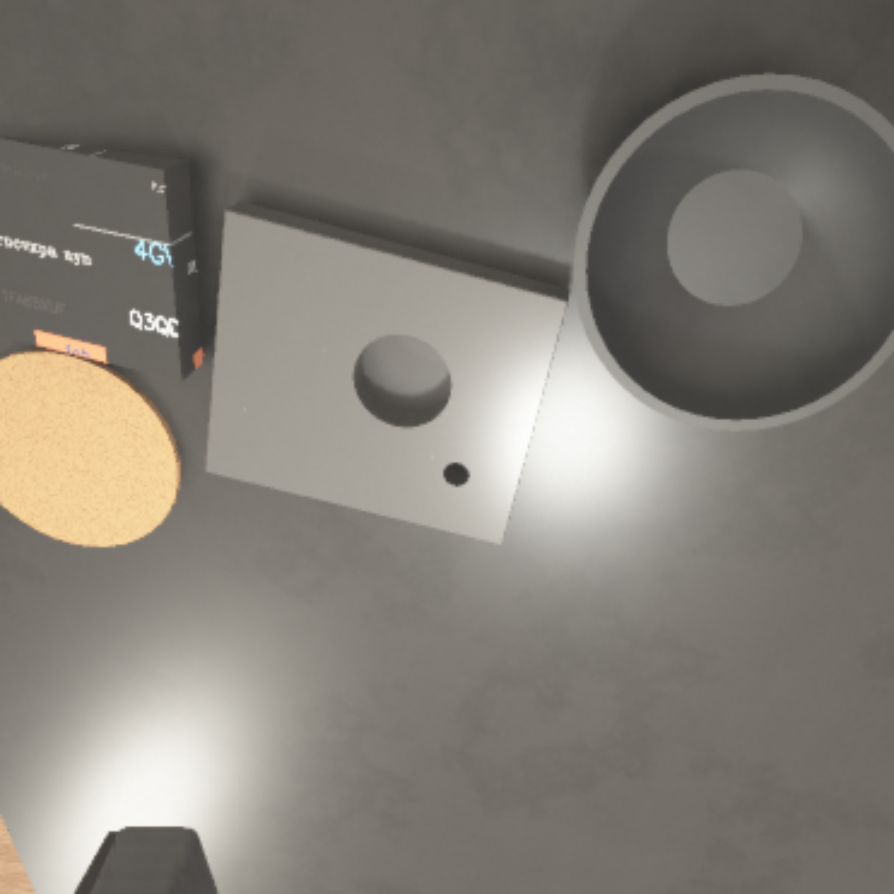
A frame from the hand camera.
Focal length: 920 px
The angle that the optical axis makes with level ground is 63 degrees.
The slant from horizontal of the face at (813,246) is 35 degrees.
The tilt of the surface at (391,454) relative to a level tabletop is 0 degrees.
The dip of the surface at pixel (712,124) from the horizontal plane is 51 degrees.
